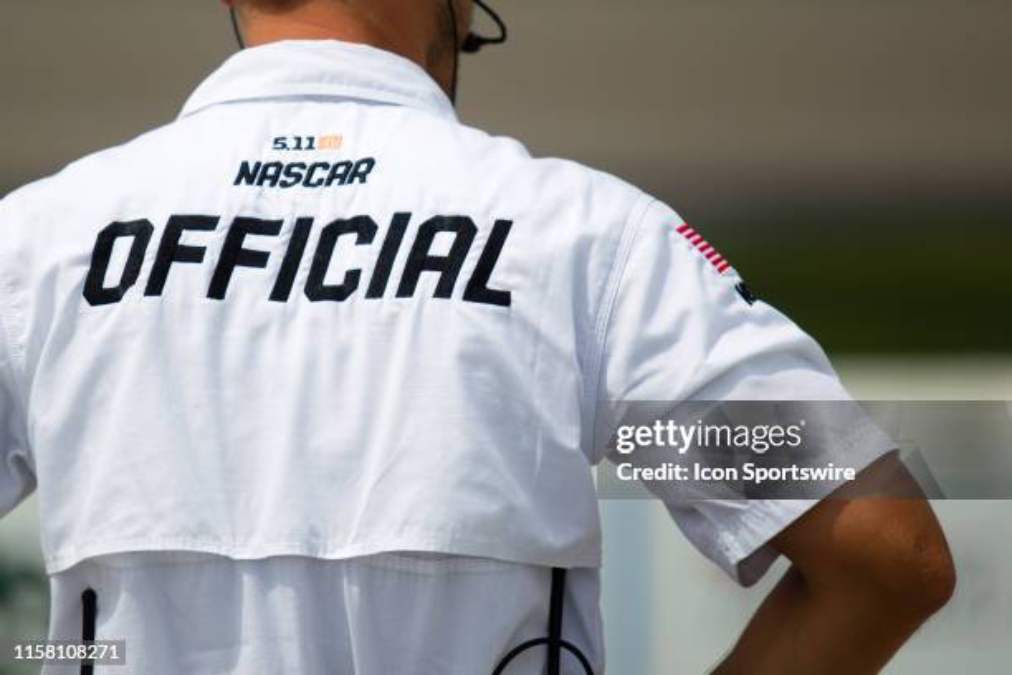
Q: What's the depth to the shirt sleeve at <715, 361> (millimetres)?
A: I'd say 1928 mm.
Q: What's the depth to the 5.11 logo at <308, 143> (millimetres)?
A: I'd say 2030 mm.
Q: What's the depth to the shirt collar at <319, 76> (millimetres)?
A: I'd say 2074 mm.
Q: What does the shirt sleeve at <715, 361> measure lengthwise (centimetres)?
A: It comes to about 26 cm.
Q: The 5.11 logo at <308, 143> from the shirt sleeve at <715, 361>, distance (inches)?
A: Around 14 in.
